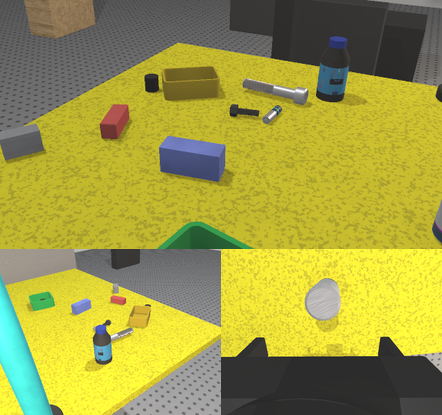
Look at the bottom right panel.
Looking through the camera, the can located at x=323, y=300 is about 21.0 centimeters away.
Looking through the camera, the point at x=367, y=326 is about 36.7 centimeters away.
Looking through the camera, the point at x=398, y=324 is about 36.2 centimeters away.
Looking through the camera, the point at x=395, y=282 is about 32.4 centimeters away.
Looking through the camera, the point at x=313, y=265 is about 31.5 centimeters away.
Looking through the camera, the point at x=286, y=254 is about 30.7 centimeters away.
